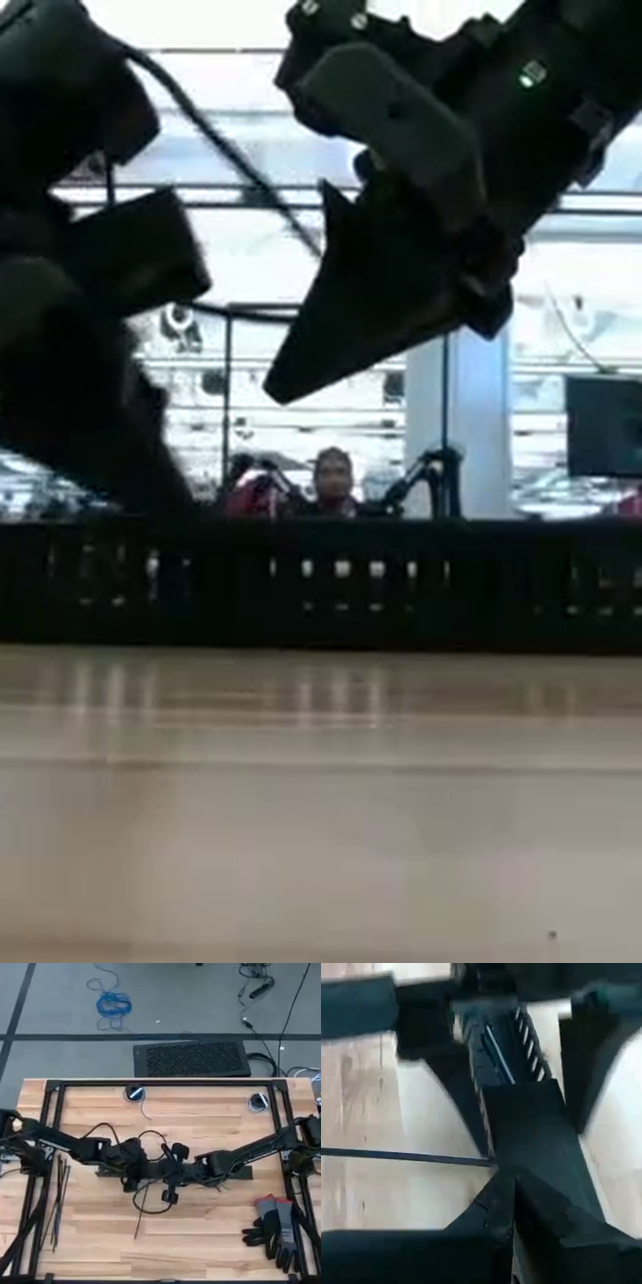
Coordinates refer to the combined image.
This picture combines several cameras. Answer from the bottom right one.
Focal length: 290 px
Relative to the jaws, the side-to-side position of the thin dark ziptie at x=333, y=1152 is 121 millimetres left.
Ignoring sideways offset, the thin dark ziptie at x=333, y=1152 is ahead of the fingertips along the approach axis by 92 millimetres.
